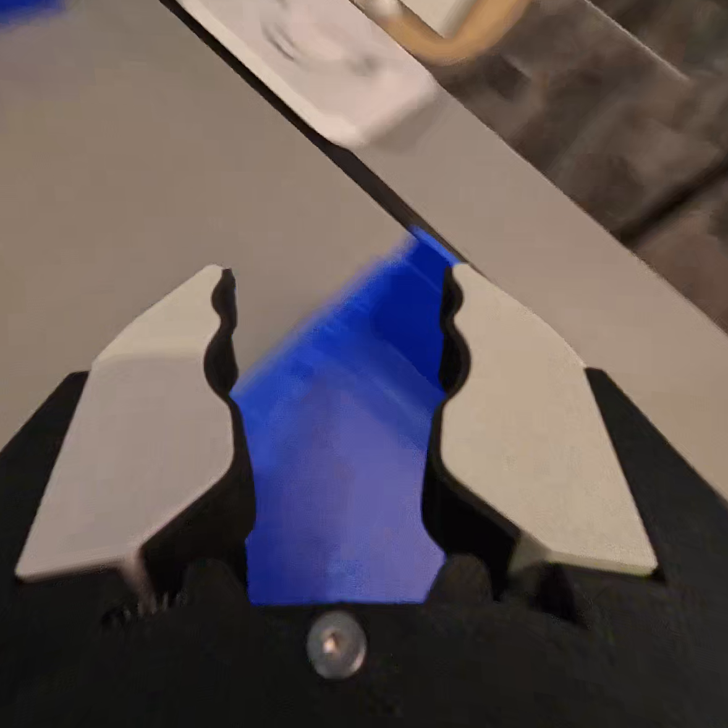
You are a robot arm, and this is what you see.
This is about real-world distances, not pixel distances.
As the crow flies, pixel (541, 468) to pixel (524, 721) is 34 millimeters.
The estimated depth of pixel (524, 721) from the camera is 51 millimeters.
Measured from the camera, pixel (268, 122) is 402 millimeters away.
